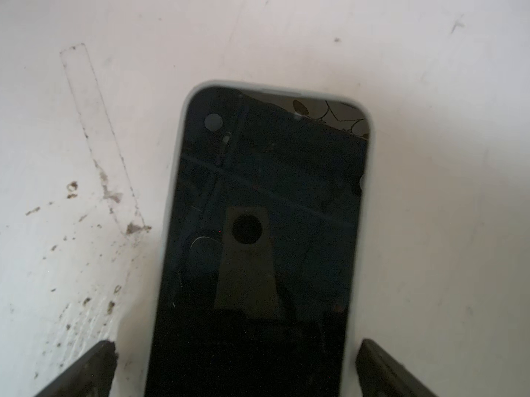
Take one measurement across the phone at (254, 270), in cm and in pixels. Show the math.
Actual size ≈ 7.2 cm
Edge pixels: (164, 258), (351, 283)
Size in pixels = √((351 - 164)² + (283 - 258)²) = 189 px
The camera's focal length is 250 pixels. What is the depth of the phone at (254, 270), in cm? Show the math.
Distance from the camera = focal length × actual size / size in pixels = 250 × 7.2 / 189 = 9.5 cm
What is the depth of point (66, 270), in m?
0.105
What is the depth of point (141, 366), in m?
0.101
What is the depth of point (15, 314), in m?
0.104
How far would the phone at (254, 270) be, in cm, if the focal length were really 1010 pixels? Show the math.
Distance from the camera = focal length × actual size / size in pixels = 1010 × 7.2 / 189 = 38.5 cm
